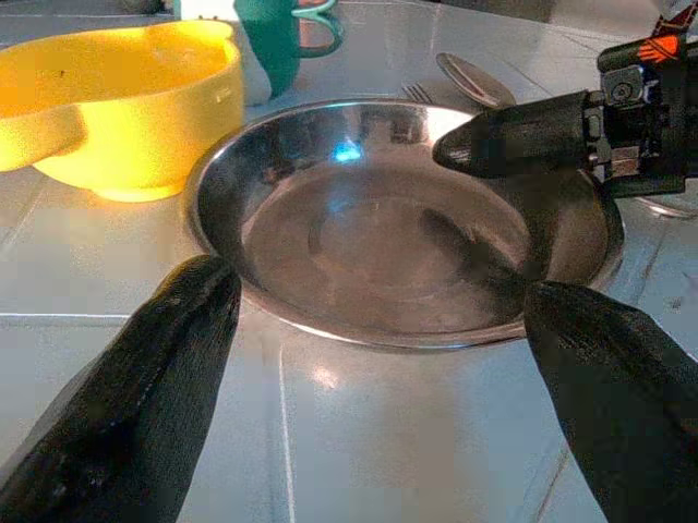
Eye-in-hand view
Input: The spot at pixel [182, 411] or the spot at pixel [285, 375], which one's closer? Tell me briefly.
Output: Going with the spot at pixel [182, 411].
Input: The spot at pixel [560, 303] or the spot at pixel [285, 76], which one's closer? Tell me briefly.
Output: The spot at pixel [560, 303], I think.
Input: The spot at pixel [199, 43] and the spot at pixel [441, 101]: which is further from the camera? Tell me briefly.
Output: the spot at pixel [441, 101]
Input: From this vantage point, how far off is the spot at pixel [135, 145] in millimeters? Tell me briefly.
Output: It's roughly 171 mm from the lens.
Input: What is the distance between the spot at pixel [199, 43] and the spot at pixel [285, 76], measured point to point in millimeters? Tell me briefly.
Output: Around 62 mm.
